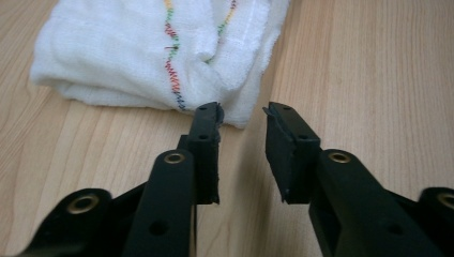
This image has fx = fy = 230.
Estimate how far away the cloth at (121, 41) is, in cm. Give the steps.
True span ~ 13.2 cm
Endpoints: (42, 30), (267, 64)
Span in the image = sqrt((267 - 42)**2 + (64 - 30)**2) = 228 px
Distance = focal length * true span / span in the image = 230 * 13.2 / 228 = 13.3 cm
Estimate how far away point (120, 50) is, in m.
0.12
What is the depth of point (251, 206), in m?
0.12
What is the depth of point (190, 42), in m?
0.12
